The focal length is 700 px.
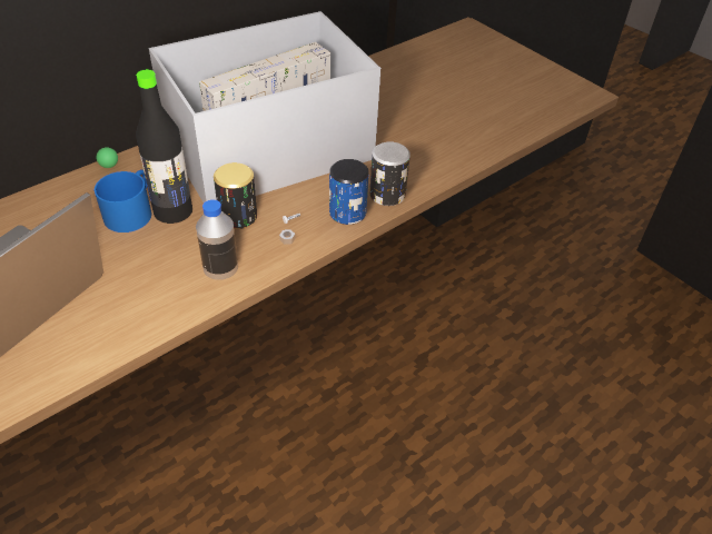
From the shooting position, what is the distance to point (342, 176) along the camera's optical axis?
4.259 ft

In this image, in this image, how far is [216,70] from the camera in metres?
1.48

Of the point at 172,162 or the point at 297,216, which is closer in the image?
the point at 172,162

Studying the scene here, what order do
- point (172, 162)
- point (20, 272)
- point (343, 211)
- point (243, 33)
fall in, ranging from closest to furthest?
1. point (20, 272)
2. point (172, 162)
3. point (343, 211)
4. point (243, 33)

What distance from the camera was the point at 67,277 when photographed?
1158 mm

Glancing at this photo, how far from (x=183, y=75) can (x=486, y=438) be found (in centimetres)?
125.9

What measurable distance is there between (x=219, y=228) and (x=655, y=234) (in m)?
1.78

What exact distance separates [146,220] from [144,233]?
27 mm

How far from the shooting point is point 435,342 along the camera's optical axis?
2.21 meters

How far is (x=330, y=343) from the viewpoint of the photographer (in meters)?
2.19

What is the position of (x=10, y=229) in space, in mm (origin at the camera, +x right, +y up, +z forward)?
(-655, 71, 1325)

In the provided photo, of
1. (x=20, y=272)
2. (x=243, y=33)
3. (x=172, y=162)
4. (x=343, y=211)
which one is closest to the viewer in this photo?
(x=20, y=272)

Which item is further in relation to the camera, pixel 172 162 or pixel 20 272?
pixel 172 162

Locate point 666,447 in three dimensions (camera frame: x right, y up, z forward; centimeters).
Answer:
(87.8, -51.1, 197.4)

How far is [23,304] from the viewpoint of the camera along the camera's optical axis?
1.10 m

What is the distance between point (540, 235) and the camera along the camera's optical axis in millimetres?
2570

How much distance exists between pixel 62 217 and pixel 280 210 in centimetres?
44.2

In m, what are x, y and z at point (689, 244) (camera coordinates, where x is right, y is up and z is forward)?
(1.116, 0.076, 2.340)

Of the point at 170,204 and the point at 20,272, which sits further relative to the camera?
the point at 170,204

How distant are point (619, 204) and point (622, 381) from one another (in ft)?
2.81

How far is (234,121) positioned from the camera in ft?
4.18

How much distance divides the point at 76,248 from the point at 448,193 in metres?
0.74

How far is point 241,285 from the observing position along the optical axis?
1248 millimetres
